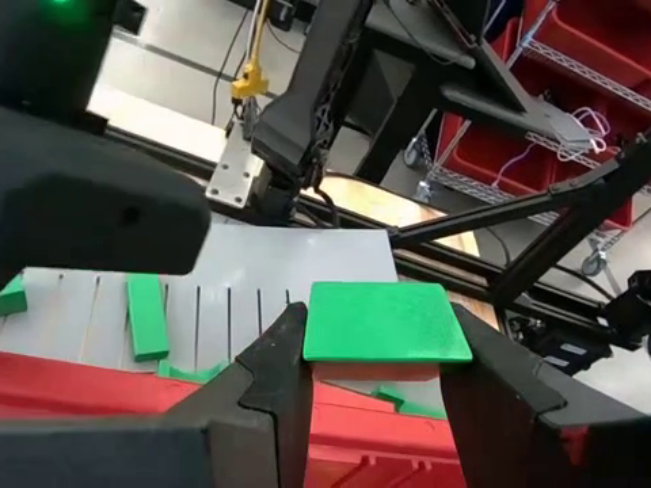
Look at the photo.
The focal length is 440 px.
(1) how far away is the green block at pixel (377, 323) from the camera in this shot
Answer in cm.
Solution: about 8.9 cm
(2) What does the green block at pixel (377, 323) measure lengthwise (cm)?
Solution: about 3.1 cm
